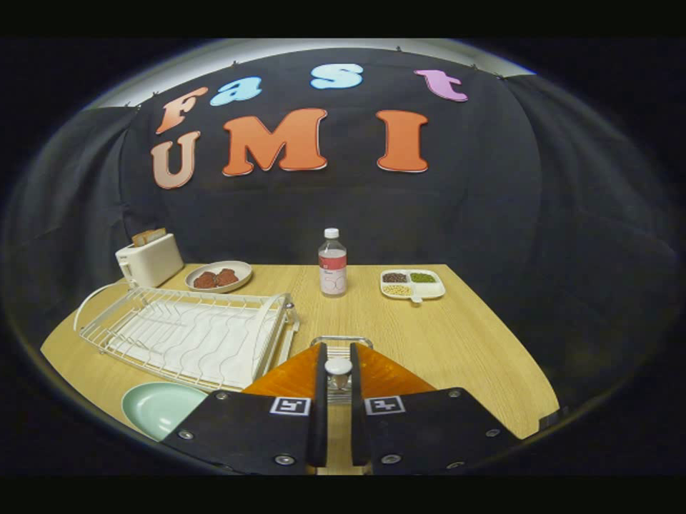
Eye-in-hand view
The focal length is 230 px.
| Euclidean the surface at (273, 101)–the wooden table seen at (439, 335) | 89.1 centimetres. |
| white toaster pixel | (150, 260) |
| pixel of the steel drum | No steel drum in this image. |
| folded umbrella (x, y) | Not in the image. |
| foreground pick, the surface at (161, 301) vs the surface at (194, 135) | The surface at (161, 301). |
